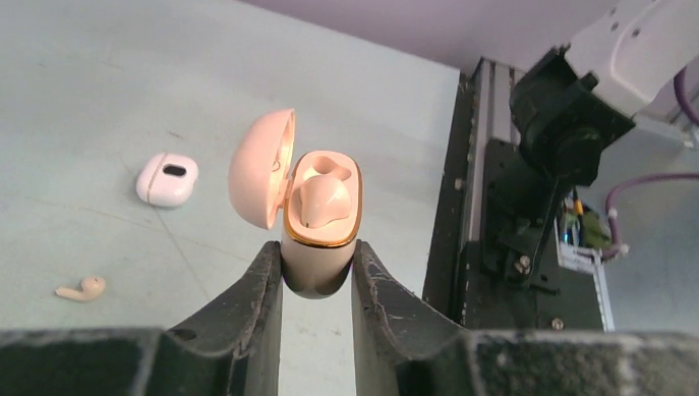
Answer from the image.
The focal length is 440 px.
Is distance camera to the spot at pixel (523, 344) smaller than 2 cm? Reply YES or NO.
NO.
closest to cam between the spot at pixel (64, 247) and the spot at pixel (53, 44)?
I'd say the spot at pixel (64, 247).
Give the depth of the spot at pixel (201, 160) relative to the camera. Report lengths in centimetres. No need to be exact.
Estimated at 41 cm.
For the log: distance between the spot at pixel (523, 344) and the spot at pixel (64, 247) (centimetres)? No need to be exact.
Just about 36 cm.
